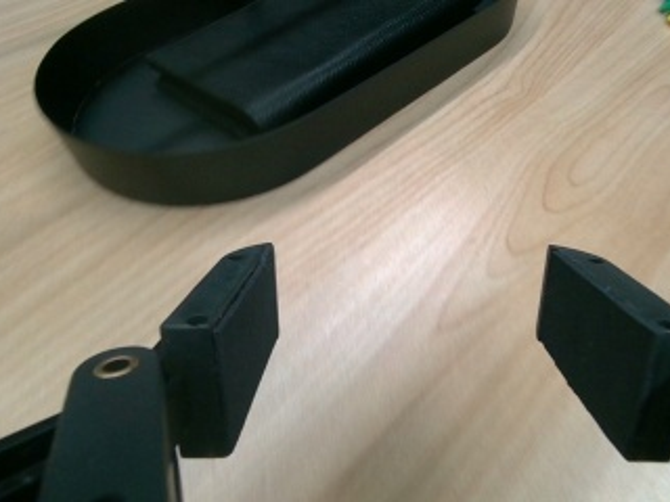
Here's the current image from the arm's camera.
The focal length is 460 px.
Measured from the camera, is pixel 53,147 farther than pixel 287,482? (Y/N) Y.
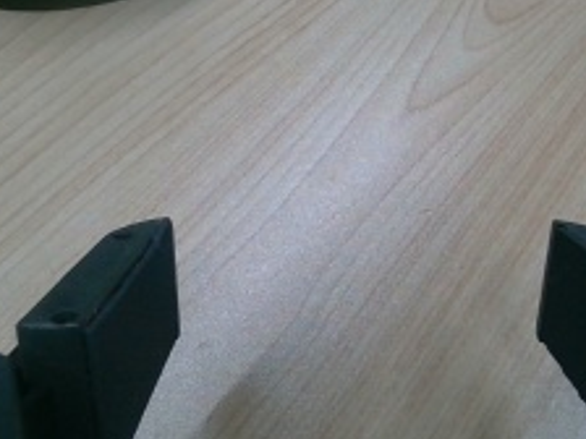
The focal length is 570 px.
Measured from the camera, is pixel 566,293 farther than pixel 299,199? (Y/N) N.
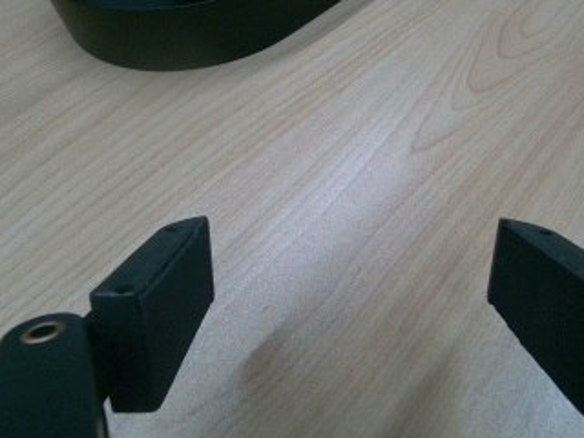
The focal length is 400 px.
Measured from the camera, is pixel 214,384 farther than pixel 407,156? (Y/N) N.
